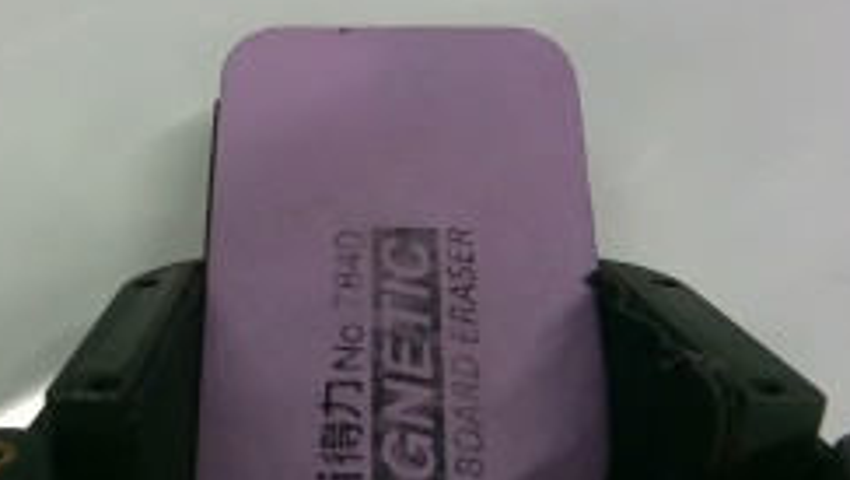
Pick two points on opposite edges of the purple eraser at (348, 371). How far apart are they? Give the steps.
Real size ≈ 4.5 cm
Opposite edges: (204, 371), (599, 371)
Size in the image = 599 - 204 = 395 px
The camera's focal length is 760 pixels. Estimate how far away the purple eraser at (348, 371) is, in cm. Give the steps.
Distance from the camera = focal length × real size / size in the image = 760 × 4.5 / 395 = 8.7 cm
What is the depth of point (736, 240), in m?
0.13
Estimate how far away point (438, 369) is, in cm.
8.5
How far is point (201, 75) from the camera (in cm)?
14.3
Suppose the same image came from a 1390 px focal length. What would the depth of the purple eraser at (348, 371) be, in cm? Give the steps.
Distance from the camera = focal length × real size / size in the image = 1390 × 4.5 / 395 = 15.8 cm
